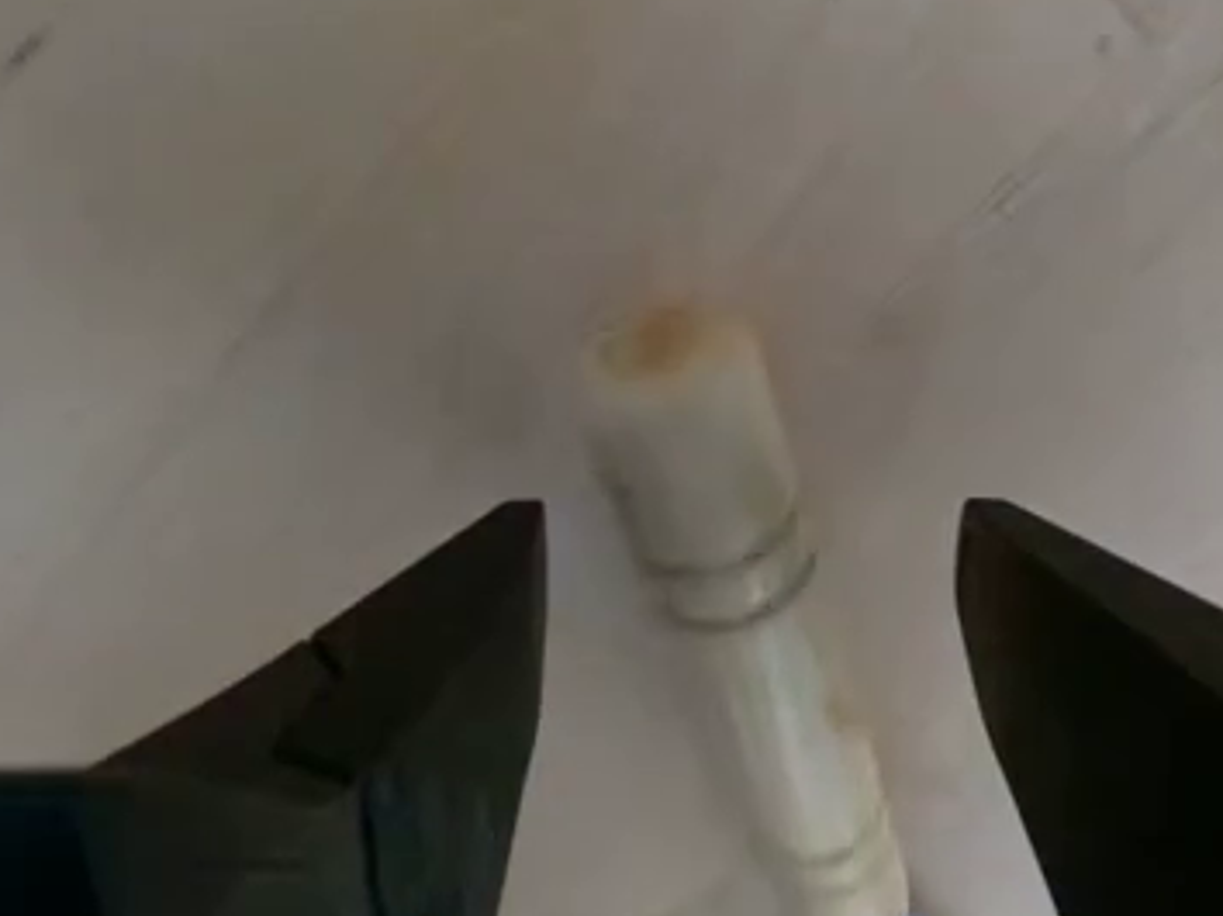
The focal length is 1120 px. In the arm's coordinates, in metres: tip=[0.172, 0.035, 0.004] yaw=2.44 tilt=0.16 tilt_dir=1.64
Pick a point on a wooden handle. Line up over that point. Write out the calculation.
Wooden handle: at (682, 416)
Going straight down, the gripper lands at: (734, 497)
Error right in the image: about -0.006 m
Error up in the image: about 0.010 m
Image right, in the arm's axes = (cos(yaw), sin(yaw)) = (cos(2.44), sin(2.44)) = (-0.764, 0.645)
Image up, in the arm's axes = (-sin(yaw), cos(yaw)) = (-0.645, -0.764)
Move = error right * image right + error up * image up = -0.006 * (-0.764, 0.645) + 0.010 * (-0.645, -0.764) = (-0.002, -0.012) m
Goal = tip + move = (0.172, 0.035) + (-0.002, -0.012) = (0.170, 0.023) m
Length of the move = sqrt((-0.002)^2 + (-0.012)^2) = 0.012 m
Lined up already (within 0.02 m)? 0.012 < 0.02, so yes
